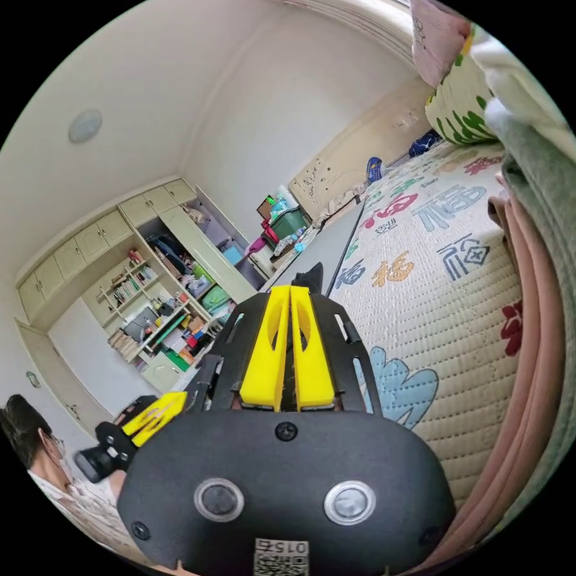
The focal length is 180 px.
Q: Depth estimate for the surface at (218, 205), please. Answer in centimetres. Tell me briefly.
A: The depth of the surface at (218, 205) is 360 centimetres.
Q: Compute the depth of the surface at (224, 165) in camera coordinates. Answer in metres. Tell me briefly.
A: In this image, the depth of the surface at (224, 165) is roughly 2.94 metres.
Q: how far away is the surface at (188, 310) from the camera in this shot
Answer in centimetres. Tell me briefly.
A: The surface at (188, 310) has a depth from the camera of 302 centimetres.
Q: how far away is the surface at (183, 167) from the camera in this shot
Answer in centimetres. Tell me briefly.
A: Seen from the camera, the surface at (183, 167) lies at a depth of 335 centimetres.
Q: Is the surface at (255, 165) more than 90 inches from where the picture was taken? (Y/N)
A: Y
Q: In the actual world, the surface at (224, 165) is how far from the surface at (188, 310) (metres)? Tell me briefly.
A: distance from the surface at (224, 165) to the surface at (188, 310) is roughly 2.83 metres
